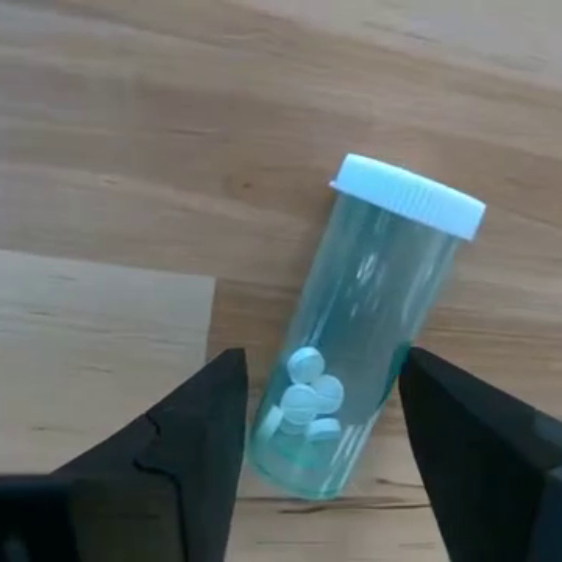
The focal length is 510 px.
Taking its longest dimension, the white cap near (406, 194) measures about 0.03m.
